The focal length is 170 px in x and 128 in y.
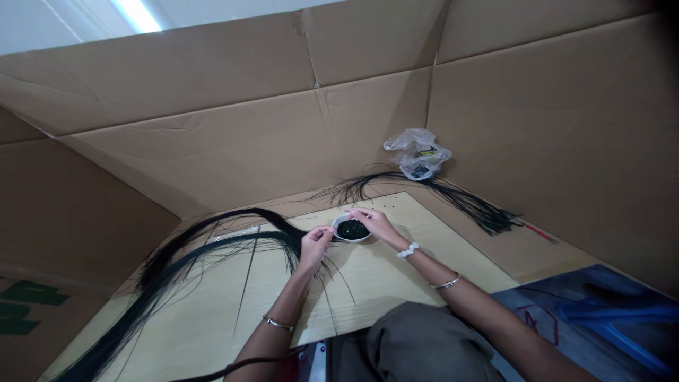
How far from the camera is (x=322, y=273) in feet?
1.273

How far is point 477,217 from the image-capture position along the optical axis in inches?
17.56

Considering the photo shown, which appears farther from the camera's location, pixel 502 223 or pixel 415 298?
pixel 502 223

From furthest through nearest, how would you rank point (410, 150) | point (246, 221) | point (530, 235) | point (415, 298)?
point (410, 150) > point (246, 221) > point (530, 235) > point (415, 298)

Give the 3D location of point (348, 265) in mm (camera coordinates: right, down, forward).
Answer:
(25, 233, 396)

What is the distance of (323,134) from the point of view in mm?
585

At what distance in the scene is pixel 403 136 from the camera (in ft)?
1.936

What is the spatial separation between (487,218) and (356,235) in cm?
34.8

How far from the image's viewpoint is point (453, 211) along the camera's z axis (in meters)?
0.488

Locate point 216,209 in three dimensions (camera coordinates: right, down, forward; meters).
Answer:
(-0.517, 0.101, 0.710)

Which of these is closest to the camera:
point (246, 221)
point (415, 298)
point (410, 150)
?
point (415, 298)

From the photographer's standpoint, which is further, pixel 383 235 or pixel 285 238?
pixel 285 238

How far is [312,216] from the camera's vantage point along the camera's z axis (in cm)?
57.3

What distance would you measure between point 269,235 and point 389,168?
0.580 meters

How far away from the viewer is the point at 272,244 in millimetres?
491

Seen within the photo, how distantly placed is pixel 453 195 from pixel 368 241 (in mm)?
351

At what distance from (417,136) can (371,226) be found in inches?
16.86

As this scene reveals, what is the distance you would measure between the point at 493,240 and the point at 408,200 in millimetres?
244

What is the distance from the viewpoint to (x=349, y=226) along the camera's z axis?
489mm

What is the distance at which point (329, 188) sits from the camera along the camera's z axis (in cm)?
70.7

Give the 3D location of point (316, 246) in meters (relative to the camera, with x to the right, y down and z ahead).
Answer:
(-0.045, 0.154, 0.352)

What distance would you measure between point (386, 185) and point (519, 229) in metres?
0.391

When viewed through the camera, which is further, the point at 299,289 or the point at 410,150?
the point at 410,150
